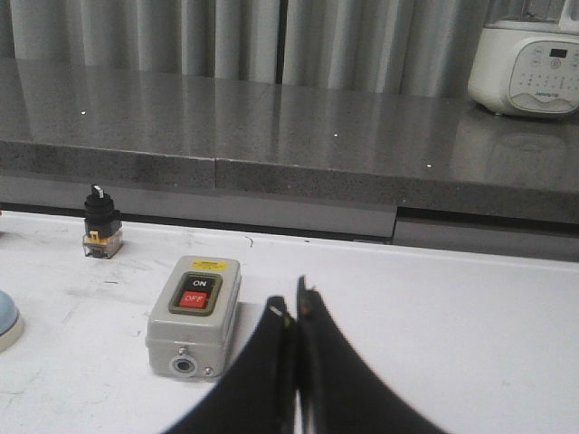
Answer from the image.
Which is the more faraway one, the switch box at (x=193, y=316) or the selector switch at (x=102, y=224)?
selector switch
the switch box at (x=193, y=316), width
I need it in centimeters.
6.7
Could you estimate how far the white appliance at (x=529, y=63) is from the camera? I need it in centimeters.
79.8
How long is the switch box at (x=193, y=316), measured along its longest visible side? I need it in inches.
4.1
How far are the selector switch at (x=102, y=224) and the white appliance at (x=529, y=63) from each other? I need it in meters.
0.756
